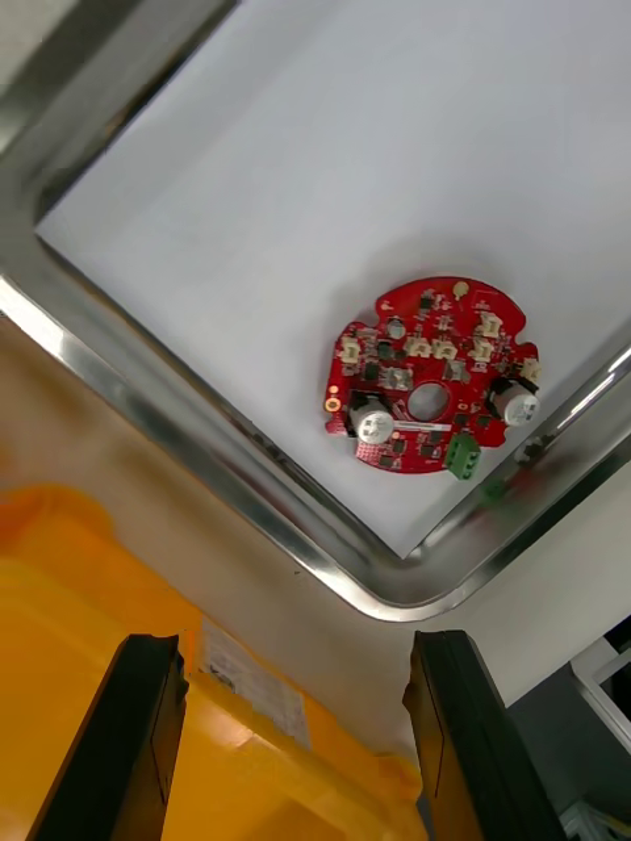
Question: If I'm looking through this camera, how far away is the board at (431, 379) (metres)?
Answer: 0.218 metres

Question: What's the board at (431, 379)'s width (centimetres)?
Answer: 8.9 centimetres

